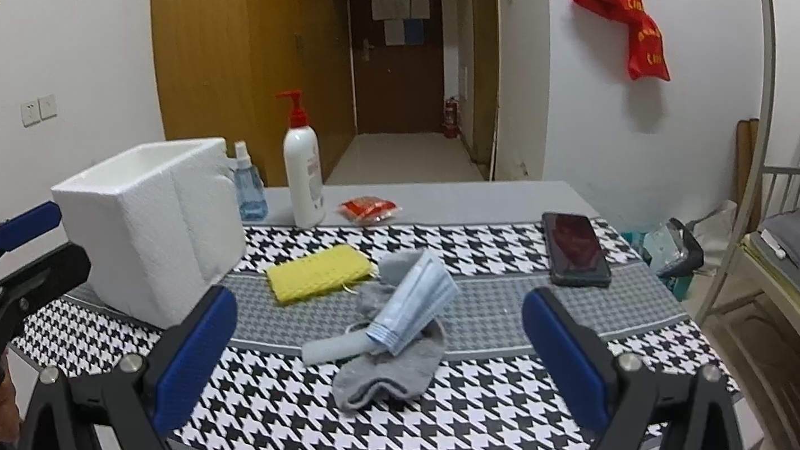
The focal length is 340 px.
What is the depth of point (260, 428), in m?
0.205
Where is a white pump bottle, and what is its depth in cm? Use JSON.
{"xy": [304, 173], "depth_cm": 46.8}
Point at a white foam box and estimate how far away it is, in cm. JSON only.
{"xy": [154, 224], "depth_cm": 27.4}
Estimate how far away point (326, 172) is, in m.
2.754
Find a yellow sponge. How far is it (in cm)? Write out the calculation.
Pixel: (320, 272)
Edge pixels: (270, 290), (368, 258)
Size in pixels = √((368 - 270)² + (290 - 258)²) = 103 px
Physical size ≈ 11.7 cm
Depth = focal length · physical size / size in pixels = 340 · 11.7 / 103 = 38.6 cm
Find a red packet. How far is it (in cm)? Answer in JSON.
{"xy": [370, 210], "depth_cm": 49.7}
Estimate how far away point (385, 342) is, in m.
0.251
